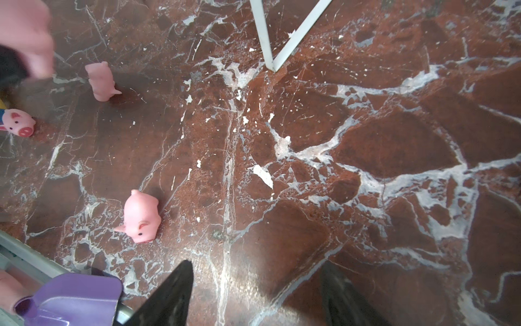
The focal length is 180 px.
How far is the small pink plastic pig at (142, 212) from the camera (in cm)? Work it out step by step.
True span ~ 4.5 cm
Edge pixels: (132, 238), (150, 195)
Span in the image = sqrt((150 - 132)**2 + (238 - 195)**2) = 47 px
Depth = focal length * true span / span in the image = 180 * 4.5 / 47 = 17.2 cm
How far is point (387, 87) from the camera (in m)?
0.17
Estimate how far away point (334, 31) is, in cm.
19.9
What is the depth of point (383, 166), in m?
0.16
